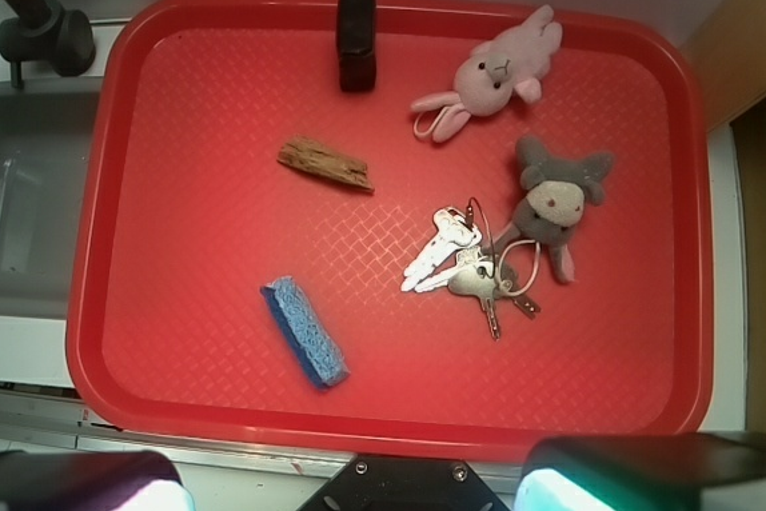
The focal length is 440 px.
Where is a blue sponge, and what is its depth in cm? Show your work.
Pixel: (306, 331)
Endpoints: (276, 280), (336, 385)
Size in pixels = sqrt((336 - 276)**2 + (385 - 280)**2) = 121 px
True size ~ 7.1 cm
Depth = focal length * true size / size in pixels = 440 * 7.1 / 121 = 25.8 cm
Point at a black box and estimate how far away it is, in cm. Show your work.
Pixel: (358, 39)
Endpoints: (336, 43), (374, 43)
Size in pixels = 374 - 336 = 38 px
True size ~ 2.3 cm
Depth = focal length * true size / size in pixels = 440 * 2.3 / 38 = 26.6 cm
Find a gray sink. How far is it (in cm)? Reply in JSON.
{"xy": [2, 208], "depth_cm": 31.1}
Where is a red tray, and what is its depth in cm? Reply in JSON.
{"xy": [203, 154], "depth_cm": 30.0}
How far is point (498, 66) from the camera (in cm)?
26.3
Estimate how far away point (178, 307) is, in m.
0.29
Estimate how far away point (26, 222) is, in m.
0.31
